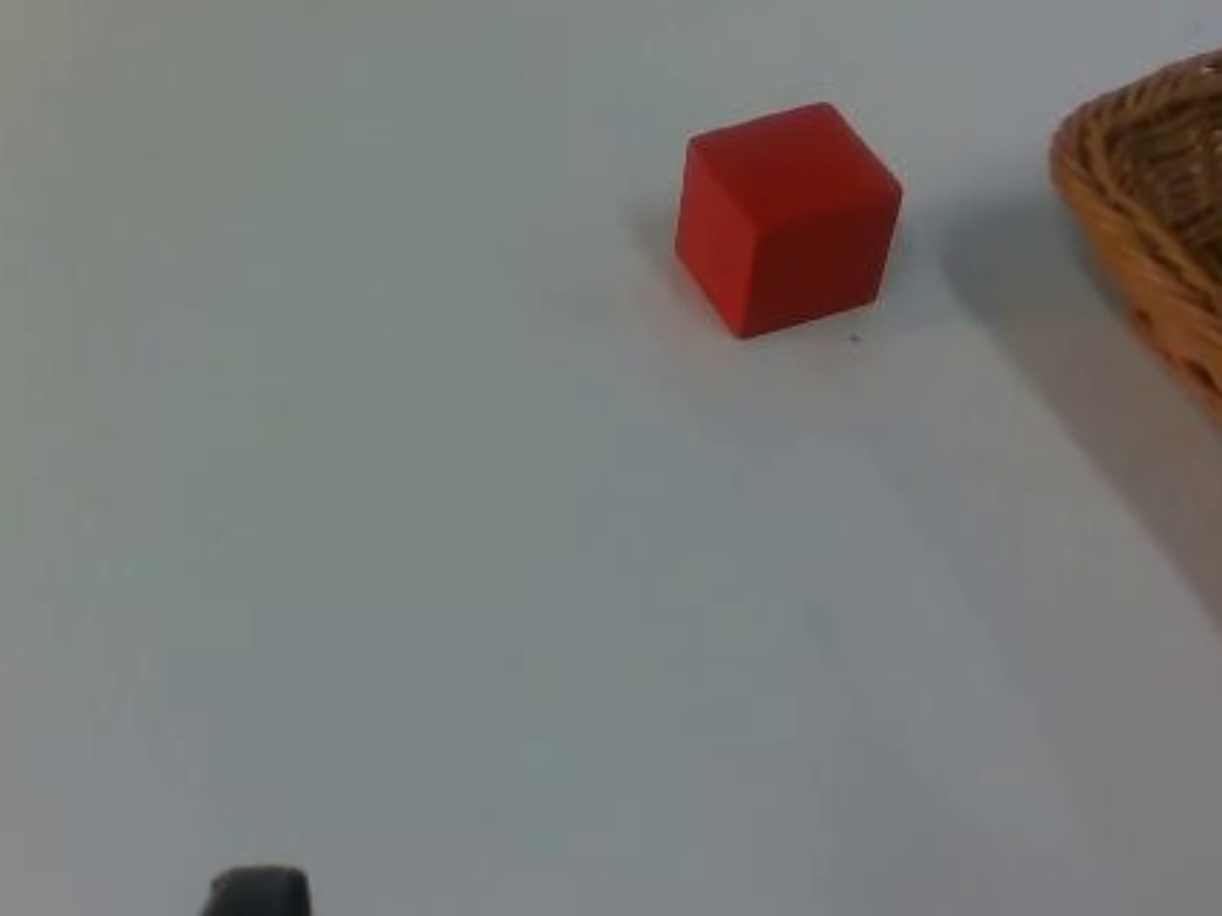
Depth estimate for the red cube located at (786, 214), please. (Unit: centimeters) About 52.4 cm from the camera.
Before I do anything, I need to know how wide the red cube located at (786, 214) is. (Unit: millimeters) About 72 mm, judging by the image.
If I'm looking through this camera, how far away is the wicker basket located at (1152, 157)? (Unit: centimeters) Estimated at 53.7 cm.
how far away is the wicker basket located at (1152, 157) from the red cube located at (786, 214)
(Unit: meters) Just about 0.116 m.
